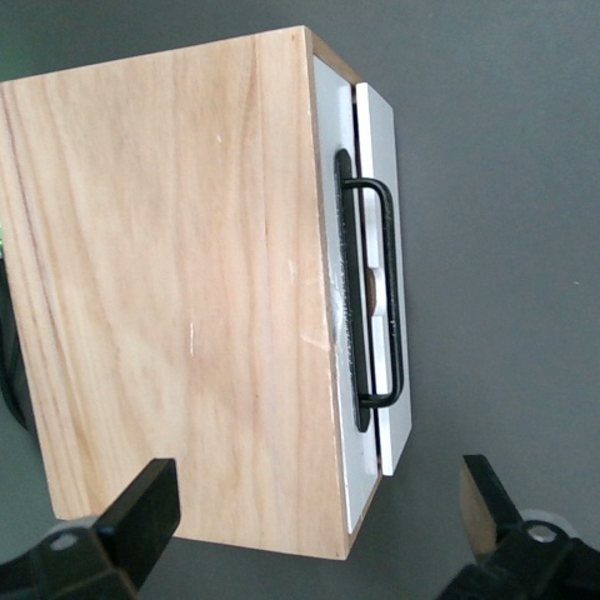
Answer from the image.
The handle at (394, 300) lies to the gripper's right.
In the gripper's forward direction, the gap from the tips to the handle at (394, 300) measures 21.5 centimeters.
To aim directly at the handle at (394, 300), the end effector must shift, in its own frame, up.
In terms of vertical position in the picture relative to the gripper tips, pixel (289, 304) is further up.
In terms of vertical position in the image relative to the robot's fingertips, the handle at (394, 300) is further up.
